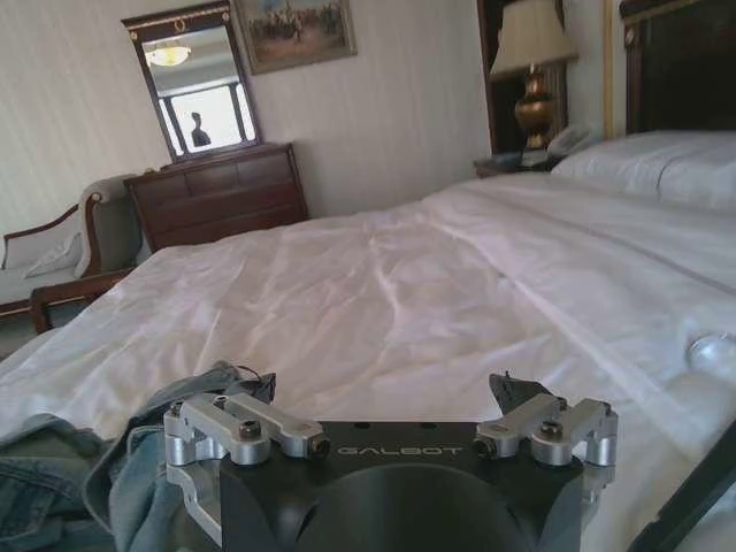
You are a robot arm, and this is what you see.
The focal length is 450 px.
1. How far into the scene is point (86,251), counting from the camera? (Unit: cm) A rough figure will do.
Roughly 287 centimeters.
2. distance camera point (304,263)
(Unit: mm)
Roughly 1257 millimeters.
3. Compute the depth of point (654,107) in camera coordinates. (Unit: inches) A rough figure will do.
Roughly 71 inches.
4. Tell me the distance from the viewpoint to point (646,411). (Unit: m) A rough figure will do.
Roughly 0.48 meters.
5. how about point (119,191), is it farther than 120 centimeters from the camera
Yes.
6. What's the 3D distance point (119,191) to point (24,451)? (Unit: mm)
Roughly 2921 millimeters.
